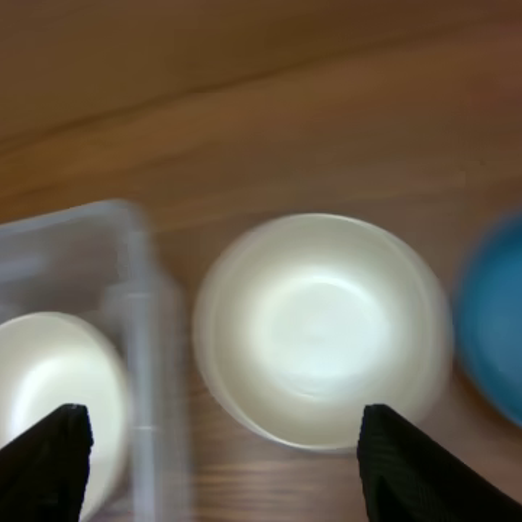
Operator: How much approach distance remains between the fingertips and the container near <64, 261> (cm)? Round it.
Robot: Approximately 28 cm.
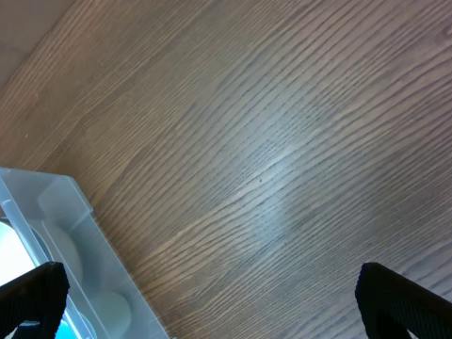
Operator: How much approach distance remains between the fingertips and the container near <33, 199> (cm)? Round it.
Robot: Approximately 25 cm.
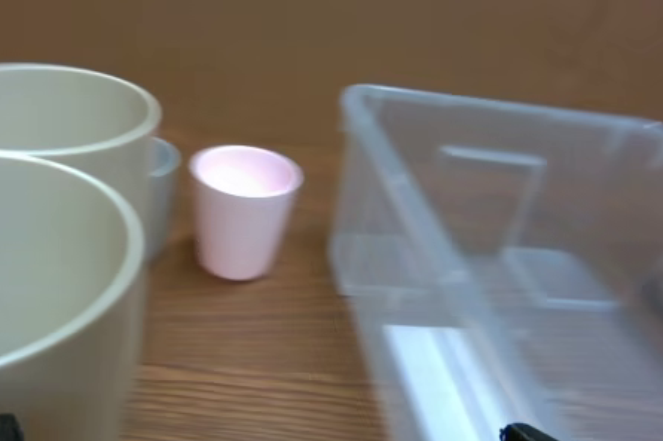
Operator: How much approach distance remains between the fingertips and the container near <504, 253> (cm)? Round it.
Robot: Approximately 34 cm.
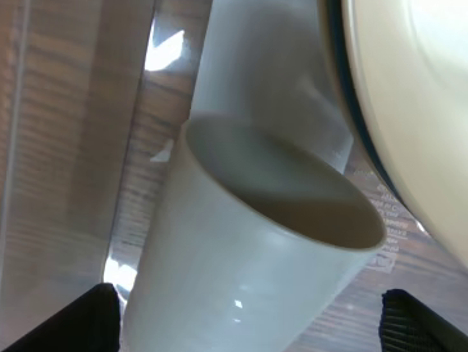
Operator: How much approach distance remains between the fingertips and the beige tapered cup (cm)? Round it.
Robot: Approximately 2 cm.
